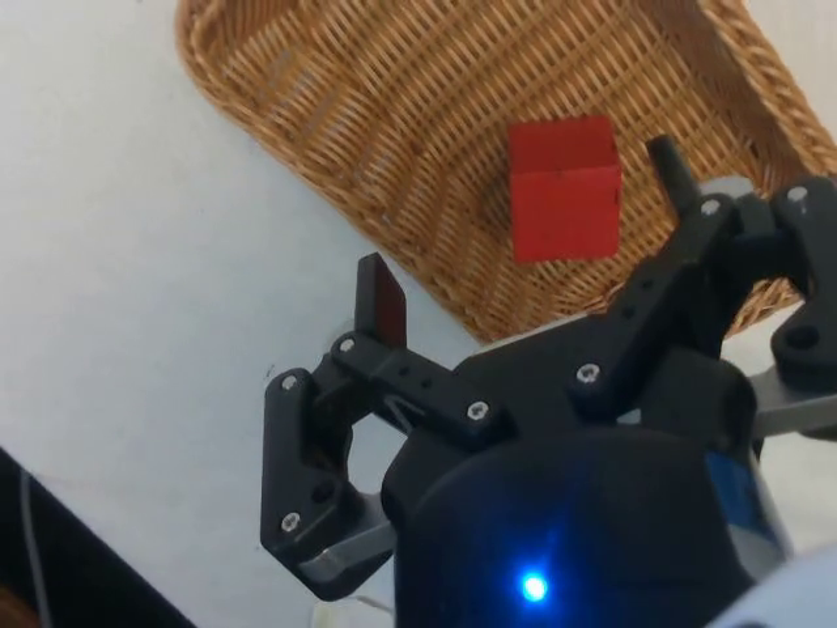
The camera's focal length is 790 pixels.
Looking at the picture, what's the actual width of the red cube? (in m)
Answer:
roughly 0.049 metres
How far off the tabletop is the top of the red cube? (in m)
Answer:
roughly 0.064 metres
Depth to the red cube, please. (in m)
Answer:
roughly 0.366 metres
